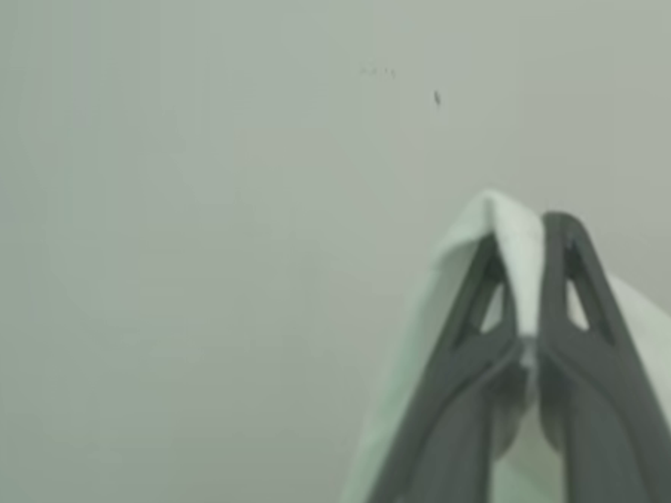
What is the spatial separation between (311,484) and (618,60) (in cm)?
38.3

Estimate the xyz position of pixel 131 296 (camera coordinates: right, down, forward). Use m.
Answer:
(-0.125, 0.028, 0.504)

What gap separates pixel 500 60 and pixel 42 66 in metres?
0.276

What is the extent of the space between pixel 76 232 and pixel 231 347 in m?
0.120

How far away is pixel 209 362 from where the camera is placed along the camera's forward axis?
522mm

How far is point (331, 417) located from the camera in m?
0.541

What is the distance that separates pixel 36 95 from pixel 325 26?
0.561ft

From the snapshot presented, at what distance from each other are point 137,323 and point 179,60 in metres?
0.172

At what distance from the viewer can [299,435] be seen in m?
0.544

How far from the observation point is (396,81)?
47.2 cm

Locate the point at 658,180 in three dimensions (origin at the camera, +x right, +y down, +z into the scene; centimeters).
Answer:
(24.2, -5.3, 50.5)

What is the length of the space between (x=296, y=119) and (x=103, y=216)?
13.1cm

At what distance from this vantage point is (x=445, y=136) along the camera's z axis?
19.09 inches

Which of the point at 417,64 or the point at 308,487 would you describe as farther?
the point at 308,487

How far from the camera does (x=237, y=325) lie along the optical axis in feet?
1.689

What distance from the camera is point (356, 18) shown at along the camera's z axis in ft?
1.506

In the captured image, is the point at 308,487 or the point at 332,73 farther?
the point at 308,487

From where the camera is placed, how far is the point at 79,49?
0.457 meters

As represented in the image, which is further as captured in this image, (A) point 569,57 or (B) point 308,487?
(B) point 308,487

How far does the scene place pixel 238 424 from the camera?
0.537m

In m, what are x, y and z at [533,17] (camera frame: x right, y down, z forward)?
(0.131, -0.159, 0.464)
